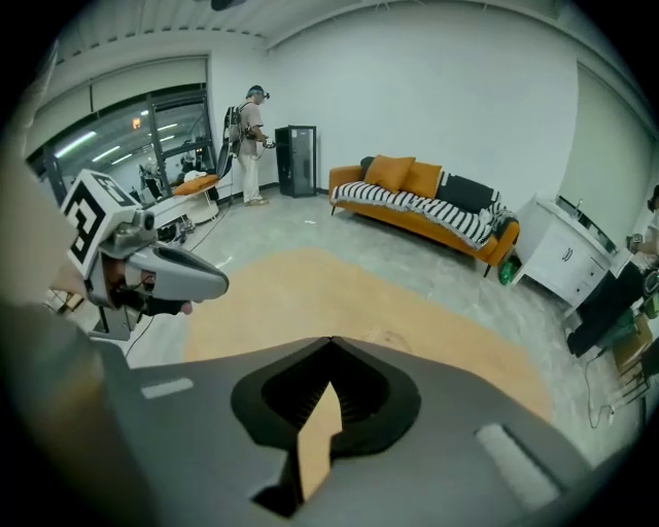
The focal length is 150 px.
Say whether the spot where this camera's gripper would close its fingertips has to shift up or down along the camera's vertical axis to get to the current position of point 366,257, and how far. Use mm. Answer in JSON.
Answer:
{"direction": "up", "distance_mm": 74}

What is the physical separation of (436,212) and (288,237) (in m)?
1.26

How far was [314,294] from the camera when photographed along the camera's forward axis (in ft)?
1.22

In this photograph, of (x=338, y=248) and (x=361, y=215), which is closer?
(x=338, y=248)

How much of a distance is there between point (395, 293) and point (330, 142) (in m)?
2.28

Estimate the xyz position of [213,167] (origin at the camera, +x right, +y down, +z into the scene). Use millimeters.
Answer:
(-2066, -1674, 2172)

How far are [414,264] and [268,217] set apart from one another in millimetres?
1640

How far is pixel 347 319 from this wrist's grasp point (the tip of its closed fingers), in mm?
231

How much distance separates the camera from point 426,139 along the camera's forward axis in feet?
3.77

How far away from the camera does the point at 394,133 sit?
131.2cm

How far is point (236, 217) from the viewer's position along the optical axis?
1.85 meters

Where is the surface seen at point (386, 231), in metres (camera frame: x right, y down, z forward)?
(0.560, -0.288, 1.456)

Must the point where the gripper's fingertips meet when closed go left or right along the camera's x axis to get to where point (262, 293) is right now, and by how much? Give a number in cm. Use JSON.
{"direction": "left", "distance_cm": 16.2}

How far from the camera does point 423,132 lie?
1126 mm

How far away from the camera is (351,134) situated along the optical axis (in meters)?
1.61

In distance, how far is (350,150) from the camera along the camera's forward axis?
1.75 m

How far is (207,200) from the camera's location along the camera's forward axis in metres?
1.73

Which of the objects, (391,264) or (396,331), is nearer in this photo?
(396,331)

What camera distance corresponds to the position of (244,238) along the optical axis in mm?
1457

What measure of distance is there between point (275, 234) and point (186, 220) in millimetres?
1482

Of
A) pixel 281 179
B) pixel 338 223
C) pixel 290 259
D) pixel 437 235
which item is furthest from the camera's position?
pixel 281 179

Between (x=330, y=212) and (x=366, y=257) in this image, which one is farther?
(x=330, y=212)

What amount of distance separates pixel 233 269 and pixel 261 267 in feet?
2.86

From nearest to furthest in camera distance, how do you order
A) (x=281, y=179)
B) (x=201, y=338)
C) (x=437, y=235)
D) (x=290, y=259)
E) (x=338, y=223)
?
(x=201, y=338)
(x=290, y=259)
(x=437, y=235)
(x=338, y=223)
(x=281, y=179)

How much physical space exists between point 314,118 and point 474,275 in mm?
2654

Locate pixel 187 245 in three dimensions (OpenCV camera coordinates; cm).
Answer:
(-159.3, -17.1, 140.6)

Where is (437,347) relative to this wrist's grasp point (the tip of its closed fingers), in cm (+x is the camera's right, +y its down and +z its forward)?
(22.9, 12.6, 15.3)
